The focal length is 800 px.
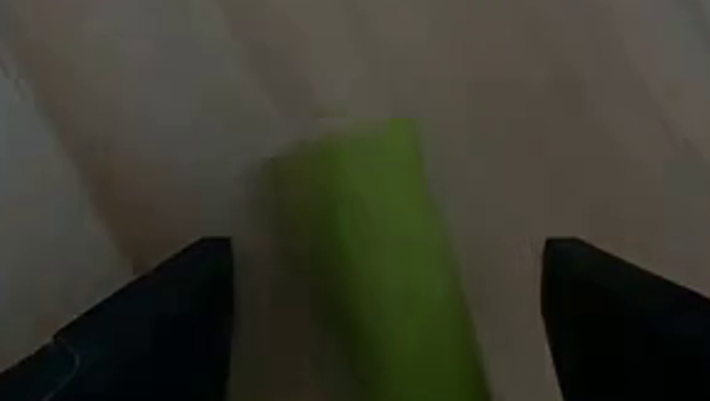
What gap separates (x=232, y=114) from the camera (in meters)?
0.12

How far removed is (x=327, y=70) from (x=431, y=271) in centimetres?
3.6

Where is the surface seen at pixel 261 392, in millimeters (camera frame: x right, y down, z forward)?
(-14, 28, 118)

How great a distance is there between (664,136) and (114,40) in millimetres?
93

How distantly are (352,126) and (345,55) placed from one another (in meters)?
0.01

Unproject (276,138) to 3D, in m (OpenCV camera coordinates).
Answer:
(-0.012, -0.009, 0.121)

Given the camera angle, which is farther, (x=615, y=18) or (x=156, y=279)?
(x=615, y=18)

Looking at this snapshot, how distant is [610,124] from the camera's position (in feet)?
0.45

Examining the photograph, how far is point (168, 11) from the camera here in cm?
11.7

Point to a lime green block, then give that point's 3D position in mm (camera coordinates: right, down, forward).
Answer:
(389,311), at (4, 14, 108)

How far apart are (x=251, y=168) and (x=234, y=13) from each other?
0.02 metres

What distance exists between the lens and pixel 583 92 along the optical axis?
135 mm

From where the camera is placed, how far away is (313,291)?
11.9cm

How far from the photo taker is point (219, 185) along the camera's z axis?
118 millimetres

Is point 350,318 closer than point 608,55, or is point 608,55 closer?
point 350,318

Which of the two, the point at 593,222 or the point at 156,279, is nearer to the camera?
the point at 156,279

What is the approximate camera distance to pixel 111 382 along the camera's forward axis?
66mm

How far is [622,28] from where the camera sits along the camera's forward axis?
5.43 inches
